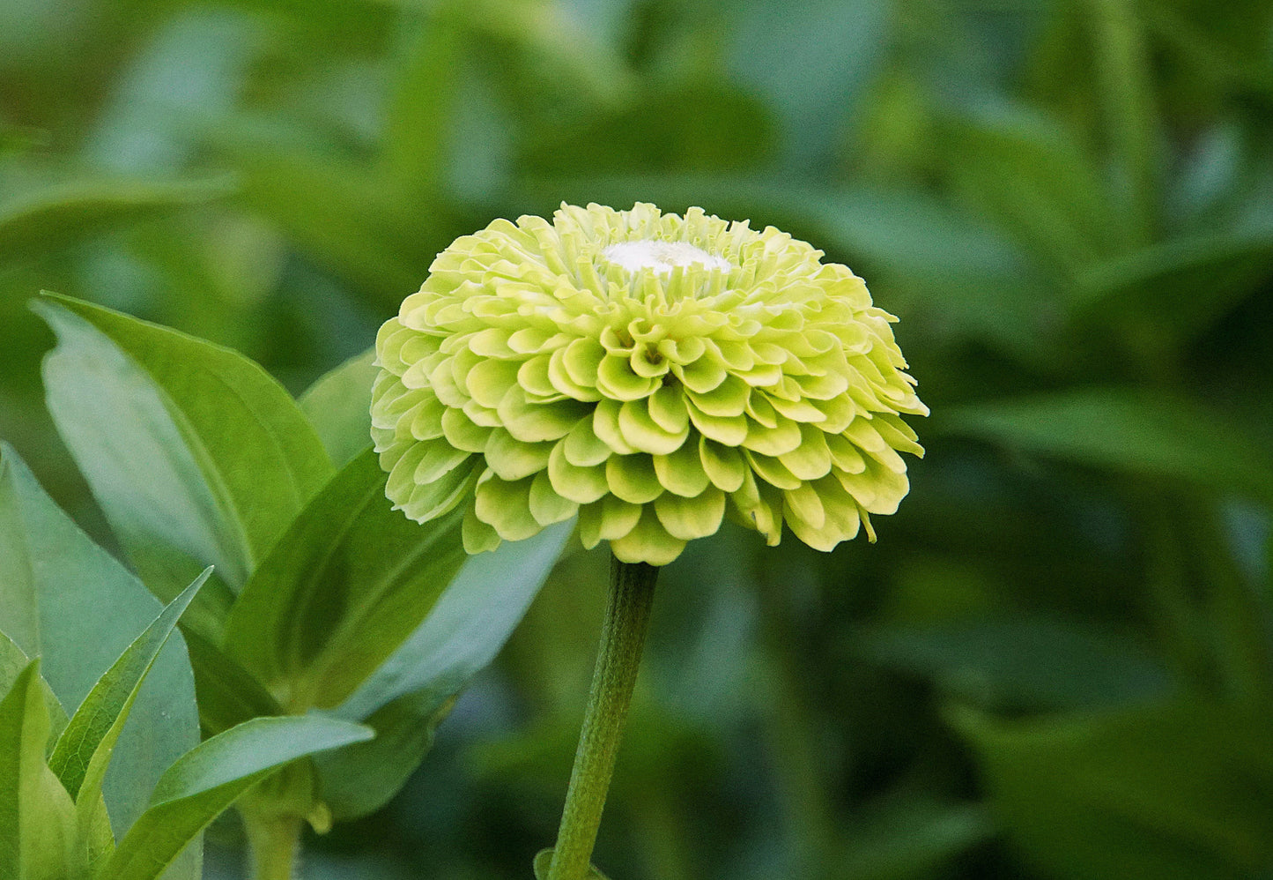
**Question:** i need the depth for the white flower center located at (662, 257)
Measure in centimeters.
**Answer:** 32cm

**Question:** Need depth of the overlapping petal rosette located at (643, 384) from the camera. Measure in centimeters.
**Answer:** 30cm

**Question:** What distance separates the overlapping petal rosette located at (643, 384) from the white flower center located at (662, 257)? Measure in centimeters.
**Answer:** 3cm

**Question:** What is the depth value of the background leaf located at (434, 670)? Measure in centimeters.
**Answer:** 36cm

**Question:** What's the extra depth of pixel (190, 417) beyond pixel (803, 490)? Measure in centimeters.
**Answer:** 6cm

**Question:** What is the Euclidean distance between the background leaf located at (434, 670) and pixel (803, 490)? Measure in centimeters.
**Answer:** 9cm

